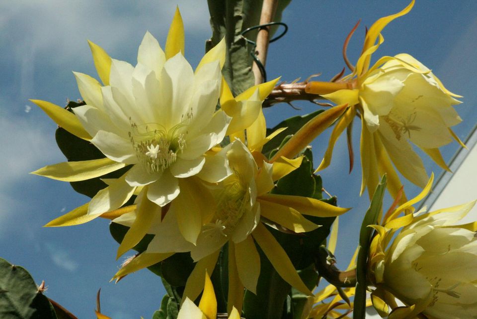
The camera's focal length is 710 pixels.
Question: Looking at the flower center at <156, 146>, how wide is it (m)?
Answer: 0.04 m

Question: How much jaw opening does the white petal at <176, 87> require (m)?
Answer: 0.02 m

Question: I'd like the real length of the yellow epiphyllum flower at <237, 225>, please. (Unit: m)
Answer: 0.17 m

Question: The flower center at <156, 146> to the white petal at <176, 87>, how far (m)?
Answer: 0.04 m

Question: What's the camera depth reading for the yellow epiphyllum flower at <237, 225> (m)?
Answer: 0.50 m

